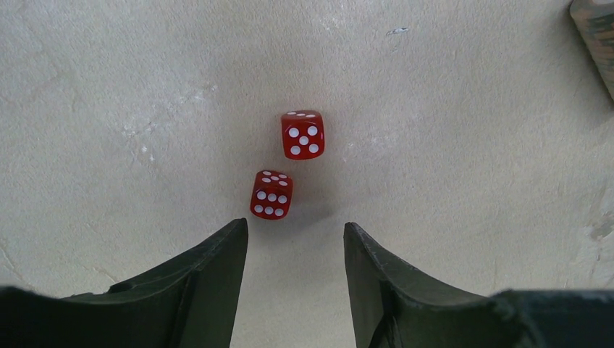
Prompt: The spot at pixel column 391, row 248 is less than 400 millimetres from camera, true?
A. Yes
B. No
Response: A.

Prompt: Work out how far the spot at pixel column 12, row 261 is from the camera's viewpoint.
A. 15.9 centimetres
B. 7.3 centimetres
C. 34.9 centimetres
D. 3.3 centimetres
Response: A.

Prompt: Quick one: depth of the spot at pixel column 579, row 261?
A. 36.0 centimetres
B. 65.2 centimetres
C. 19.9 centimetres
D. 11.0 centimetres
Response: C.

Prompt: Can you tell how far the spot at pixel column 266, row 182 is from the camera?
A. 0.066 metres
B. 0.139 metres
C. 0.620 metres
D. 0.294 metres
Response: B.

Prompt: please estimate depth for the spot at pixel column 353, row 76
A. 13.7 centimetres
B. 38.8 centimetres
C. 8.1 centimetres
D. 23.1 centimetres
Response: A.

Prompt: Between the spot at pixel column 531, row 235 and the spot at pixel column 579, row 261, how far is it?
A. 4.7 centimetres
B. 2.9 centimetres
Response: A.

